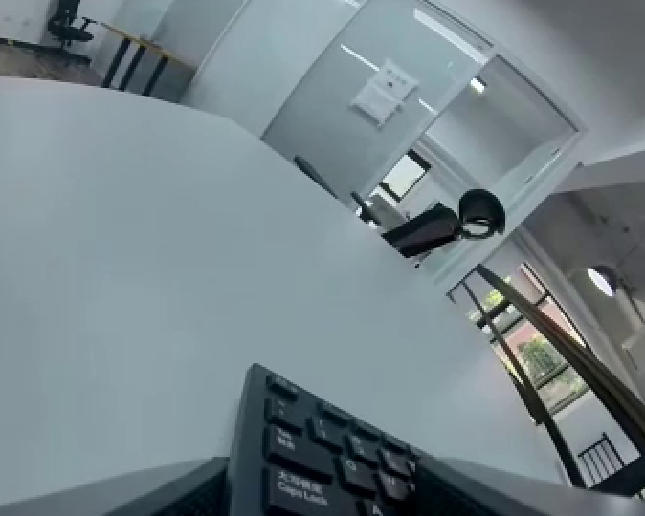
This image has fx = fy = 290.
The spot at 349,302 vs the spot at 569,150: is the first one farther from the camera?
no
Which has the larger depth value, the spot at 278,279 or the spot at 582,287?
Probably the spot at 582,287.
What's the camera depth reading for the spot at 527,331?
I'd say 443 cm.
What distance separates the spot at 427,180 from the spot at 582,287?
Approximately 315 cm.
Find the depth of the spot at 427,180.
Looks like 454 cm.
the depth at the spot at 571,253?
Around 387 cm.
